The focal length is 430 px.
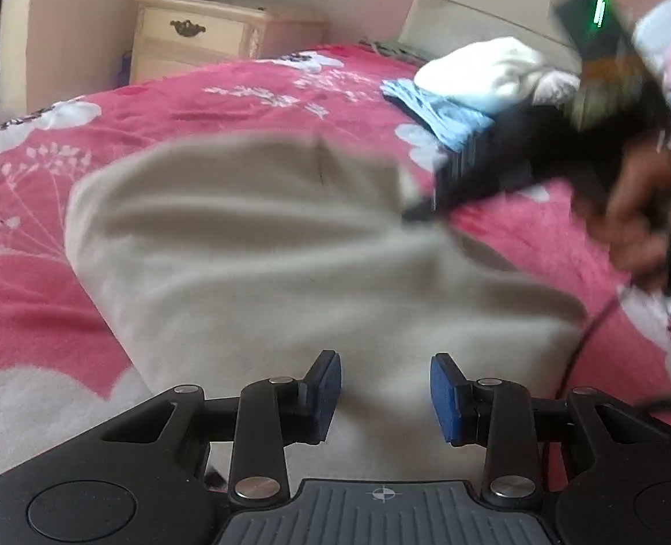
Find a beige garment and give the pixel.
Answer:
[281, 263]

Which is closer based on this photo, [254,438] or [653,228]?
[254,438]

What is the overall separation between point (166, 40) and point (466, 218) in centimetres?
121.3

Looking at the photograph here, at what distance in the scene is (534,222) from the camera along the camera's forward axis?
17.82 inches

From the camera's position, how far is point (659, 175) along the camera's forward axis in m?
0.16

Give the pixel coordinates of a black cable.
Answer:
(592, 332)

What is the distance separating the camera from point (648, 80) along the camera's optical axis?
0.485 feet

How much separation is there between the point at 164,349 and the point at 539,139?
0.19 metres

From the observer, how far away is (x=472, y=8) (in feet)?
3.41

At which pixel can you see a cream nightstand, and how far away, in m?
(200, 35), 1.097 m

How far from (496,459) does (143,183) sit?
216 mm

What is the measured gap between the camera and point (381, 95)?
73.5 cm

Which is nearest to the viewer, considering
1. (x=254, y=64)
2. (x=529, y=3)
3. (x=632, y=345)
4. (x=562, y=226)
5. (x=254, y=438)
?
(x=254, y=438)

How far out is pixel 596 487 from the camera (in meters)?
0.05

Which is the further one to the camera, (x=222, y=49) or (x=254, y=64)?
(x=222, y=49)

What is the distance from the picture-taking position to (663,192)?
161 millimetres

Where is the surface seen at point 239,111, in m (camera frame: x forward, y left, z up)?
(0.511, 0.126, 0.203)

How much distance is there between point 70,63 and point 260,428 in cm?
159.8

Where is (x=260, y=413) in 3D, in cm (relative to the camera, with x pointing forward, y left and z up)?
(8.7, 1.6, -3.0)

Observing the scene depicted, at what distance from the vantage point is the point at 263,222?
0.21 meters
